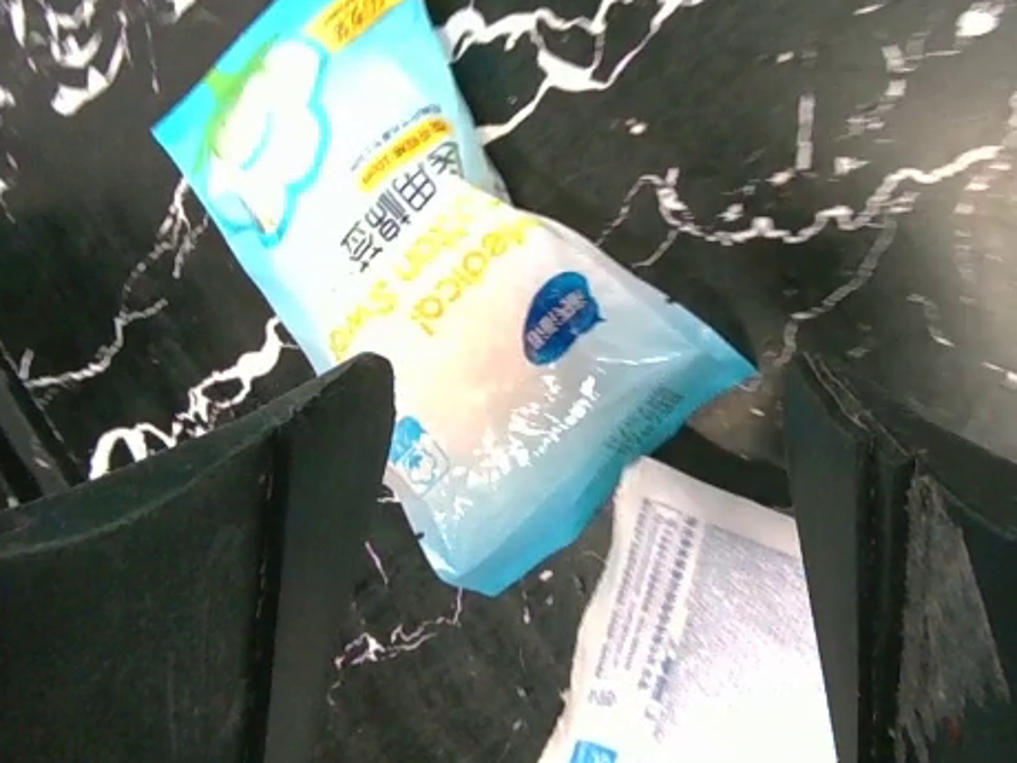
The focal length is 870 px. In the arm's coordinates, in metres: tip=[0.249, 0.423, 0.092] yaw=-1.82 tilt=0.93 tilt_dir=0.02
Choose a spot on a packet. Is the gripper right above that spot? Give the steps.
Packet: pixel (326, 142)
Spot straight below the gripper: (667, 346)
Gap right in the image ≈ -0.087 m
Gap up in the image ≈ 0.049 m
Image right, in the arm's axes = (cos(yaw), sin(yaw)) = (cos(-1.82), sin(-1.82)) = (-0.247, -0.969)
Image up, in the arm's axes = (-sin(yaw), cos(yaw)) = (0.969, -0.247)
Move = gap right × image right + gap up × image up = -0.087 × (-0.247, -0.969) + 0.049 × (0.969, -0.247) = (0.069, 0.072) m
Target = tip + move = (0.249, 0.423) + (0.069, 0.072) = (0.318, 0.495) m
Distance to move = √(0.069² + 0.072²) = 0.100 m
Lined up (within 0.02 m)? 0.100 ≥ 0.02, so no
